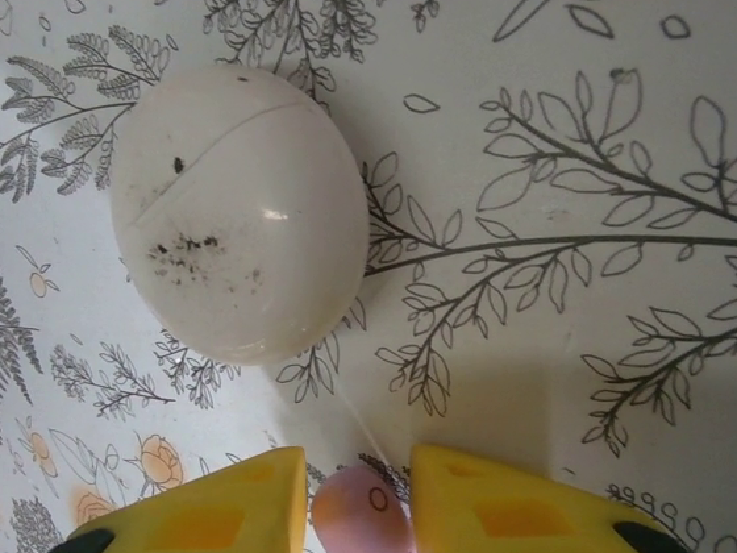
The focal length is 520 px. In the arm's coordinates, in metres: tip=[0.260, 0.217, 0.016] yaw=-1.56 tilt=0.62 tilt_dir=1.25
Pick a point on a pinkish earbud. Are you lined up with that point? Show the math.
Pinkish earbud: at (361, 528)
Where the gripper would land if lowered vertically: (360, 470)
Offset right in the image ≈ 0.004 m
Offset up in the image ≈ -0.007 m
Image right, in the arm's axes = (cos(yaw), sin(yaw)) = (cos(-1.56), sin(-1.56)) = (0.011, -1.000)
Image up, in the arm's axes = (-sin(yaw), cos(yaw)) = (1.000, 0.011)
Move = offset right * image right + offset up * image up = 0.004 * (0.011, -1.000) + (-0.007) * (1.000, 0.011) = (-0.007, -0.004) m
New position = tip + move = (0.260, 0.217) + (-0.007, -0.004) = (0.253, 0.213) m
Distance to move = sqrt((-0.007)^2 + (-0.004)^2) = 0.008 m
Lined up (within 0.02 m)? 0.008 < 0.02, so yes
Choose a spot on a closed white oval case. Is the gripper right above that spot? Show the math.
Closed white oval case: at (238, 210)
Where the gripper would land if lowered vertically: (360, 470)
Offset right in the image ≈ -0.007 m
Offset up in the image ≈ 0.049 m
Image right, in the arm's axes = (cos(yaw), sin(yaw)) = (cos(-1.56), sin(-1.56)) = (0.011, -1.000)
Image up, in the arm's axes = (-sin(yaw), cos(yaw)) = (1.000, 0.011)
Move = offset right * image right + offset up * image up = -0.007 * (0.011, -1.000) + 0.049 * (1.000, 0.011) = (0.049, 0.008) m
New position = tip + move = (0.260, 0.217) + (0.049, 0.008) = (0.309, 0.225) m
Distance to move = sqrt(0.049^2 + 0.008^2) = 0.050 m
Lined up (within 0.02 m)? 0.050 >= 0.02, so no
